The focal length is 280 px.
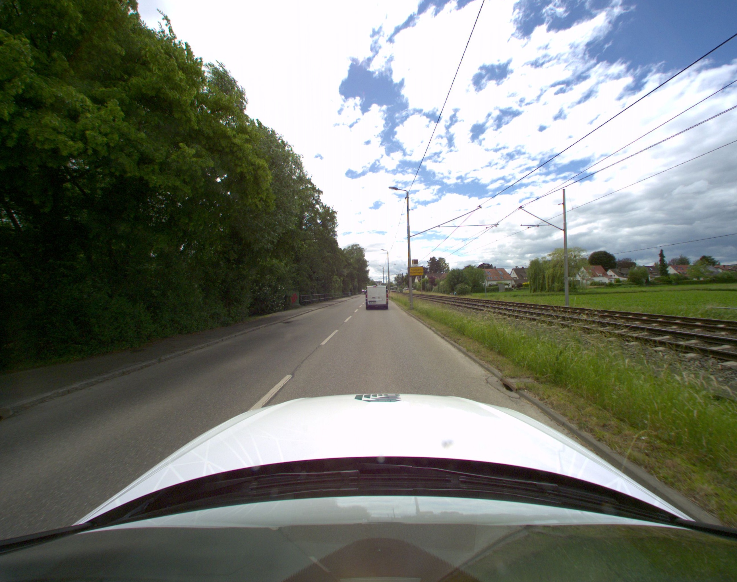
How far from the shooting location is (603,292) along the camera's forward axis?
70.3 m

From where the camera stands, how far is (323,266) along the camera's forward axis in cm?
3584

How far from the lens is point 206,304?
1306 centimetres

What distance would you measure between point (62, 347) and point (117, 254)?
4.50 metres

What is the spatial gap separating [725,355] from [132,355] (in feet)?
45.1

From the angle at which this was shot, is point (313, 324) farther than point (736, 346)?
Yes

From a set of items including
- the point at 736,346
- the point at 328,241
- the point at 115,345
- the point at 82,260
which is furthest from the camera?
the point at 328,241

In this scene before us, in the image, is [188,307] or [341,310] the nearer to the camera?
[188,307]

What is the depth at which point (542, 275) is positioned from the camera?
78.1 meters

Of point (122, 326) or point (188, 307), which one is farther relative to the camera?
point (188, 307)

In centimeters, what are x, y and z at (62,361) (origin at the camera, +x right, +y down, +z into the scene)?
(-817, 186, 725)

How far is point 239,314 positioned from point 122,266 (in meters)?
6.32

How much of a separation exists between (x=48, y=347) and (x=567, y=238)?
27.0 metres

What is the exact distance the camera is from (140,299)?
33.0 ft

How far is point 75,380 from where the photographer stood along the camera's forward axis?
5.16m

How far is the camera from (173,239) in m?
8.17

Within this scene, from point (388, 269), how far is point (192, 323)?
139 ft

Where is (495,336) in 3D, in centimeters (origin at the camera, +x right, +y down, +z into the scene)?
(282, 108, 639)

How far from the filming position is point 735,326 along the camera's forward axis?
893cm

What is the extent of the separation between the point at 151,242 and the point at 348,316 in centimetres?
1014

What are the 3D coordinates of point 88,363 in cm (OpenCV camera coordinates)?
(-686, 176, 663)

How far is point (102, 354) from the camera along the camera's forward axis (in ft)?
25.3

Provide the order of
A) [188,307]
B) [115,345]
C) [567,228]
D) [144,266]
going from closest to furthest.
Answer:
[115,345] → [144,266] → [188,307] → [567,228]
